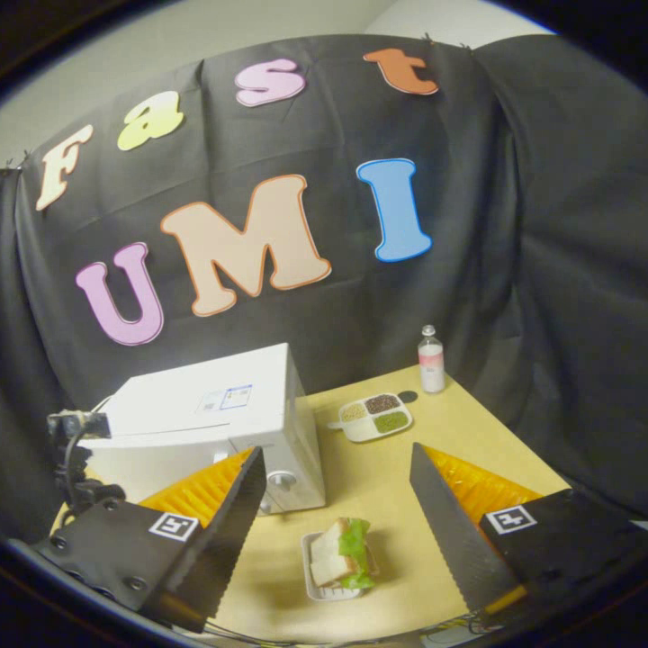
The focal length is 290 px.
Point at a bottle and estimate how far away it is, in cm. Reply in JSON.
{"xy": [430, 352], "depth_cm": 60.4}
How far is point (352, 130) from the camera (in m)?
0.535
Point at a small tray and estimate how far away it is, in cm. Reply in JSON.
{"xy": [363, 430], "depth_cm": 58.1}
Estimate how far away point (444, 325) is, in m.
0.750
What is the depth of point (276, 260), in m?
0.632
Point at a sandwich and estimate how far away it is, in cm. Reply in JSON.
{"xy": [343, 550], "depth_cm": 23.5}
